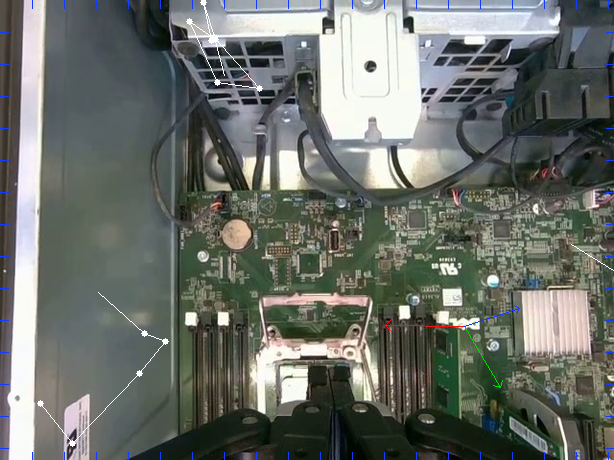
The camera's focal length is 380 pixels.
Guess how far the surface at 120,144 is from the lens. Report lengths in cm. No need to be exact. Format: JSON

{"result_cm": 18}

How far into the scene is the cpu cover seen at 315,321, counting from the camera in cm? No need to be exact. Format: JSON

{"result_cm": 26}

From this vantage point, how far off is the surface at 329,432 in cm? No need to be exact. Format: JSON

{"result_cm": 10}

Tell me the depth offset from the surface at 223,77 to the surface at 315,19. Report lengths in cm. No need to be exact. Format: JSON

{"result_cm": -4}

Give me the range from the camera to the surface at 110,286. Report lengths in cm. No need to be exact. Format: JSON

{"result_cm": 17}

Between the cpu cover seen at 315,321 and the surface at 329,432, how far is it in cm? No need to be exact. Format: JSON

{"result_cm": 16}

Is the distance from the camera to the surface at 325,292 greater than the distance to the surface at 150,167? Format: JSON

{"result": true}

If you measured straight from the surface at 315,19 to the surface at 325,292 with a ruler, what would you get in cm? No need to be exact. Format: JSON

{"result_cm": 16}

